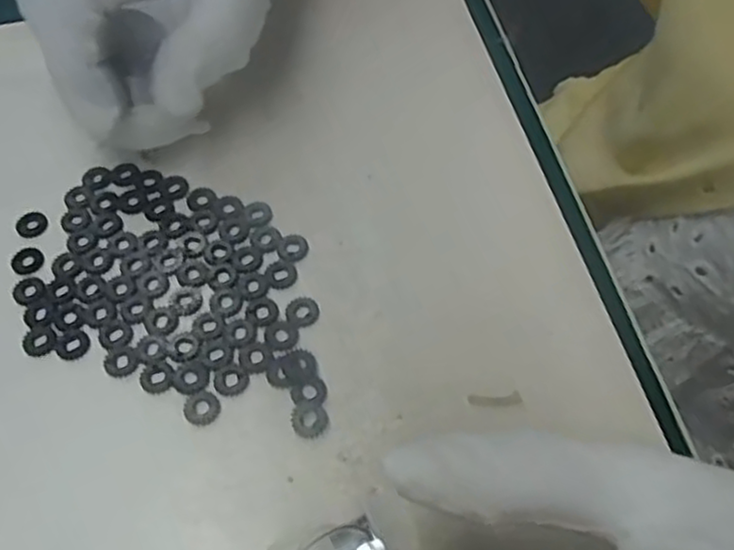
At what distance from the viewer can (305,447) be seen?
21.1 cm

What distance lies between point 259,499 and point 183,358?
51 millimetres

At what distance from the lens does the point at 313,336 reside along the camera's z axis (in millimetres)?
229

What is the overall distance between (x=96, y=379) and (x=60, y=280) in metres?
0.04

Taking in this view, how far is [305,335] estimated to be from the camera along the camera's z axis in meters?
0.23

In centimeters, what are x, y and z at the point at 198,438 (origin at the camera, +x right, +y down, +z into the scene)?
(-5.0, 4.8, 21.1)

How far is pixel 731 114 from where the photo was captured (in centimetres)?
24.9

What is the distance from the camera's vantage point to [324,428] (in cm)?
21.3

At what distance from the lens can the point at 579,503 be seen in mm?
167

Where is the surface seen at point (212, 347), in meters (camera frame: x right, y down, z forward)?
(-0.049, 0.023, 0.226)

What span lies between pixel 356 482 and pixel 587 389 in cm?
7.3

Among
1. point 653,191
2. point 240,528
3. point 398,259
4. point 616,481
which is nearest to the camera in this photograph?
point 616,481

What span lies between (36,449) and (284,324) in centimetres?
8.3

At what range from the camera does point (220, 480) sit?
20.5 cm

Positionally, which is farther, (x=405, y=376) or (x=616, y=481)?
(x=405, y=376)

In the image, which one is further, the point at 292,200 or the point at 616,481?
the point at 292,200

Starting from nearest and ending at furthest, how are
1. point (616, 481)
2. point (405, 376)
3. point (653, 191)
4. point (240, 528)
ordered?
point (616, 481) → point (240, 528) → point (405, 376) → point (653, 191)

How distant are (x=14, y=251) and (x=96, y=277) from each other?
34mm

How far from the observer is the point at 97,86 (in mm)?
236

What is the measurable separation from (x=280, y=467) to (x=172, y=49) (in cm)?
14.3

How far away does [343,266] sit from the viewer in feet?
0.80

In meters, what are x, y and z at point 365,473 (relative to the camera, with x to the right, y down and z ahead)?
(-0.001, 0.056, 0.206)

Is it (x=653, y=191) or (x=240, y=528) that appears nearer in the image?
(x=240, y=528)
